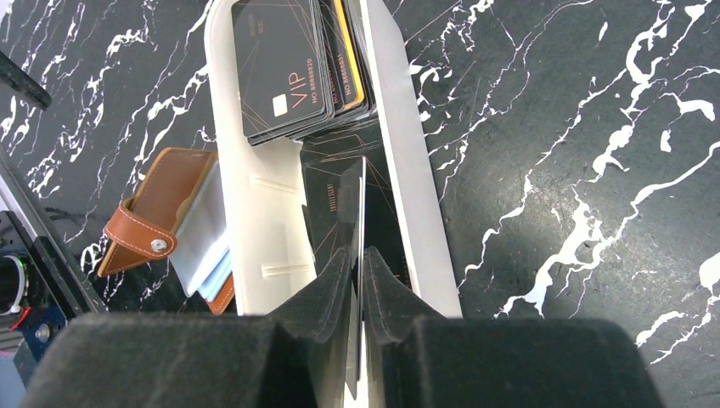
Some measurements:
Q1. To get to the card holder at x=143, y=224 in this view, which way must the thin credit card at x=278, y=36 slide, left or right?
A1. Left

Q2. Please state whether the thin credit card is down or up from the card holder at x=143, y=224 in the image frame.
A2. Up

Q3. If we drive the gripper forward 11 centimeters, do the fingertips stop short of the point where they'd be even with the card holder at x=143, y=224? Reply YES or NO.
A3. NO

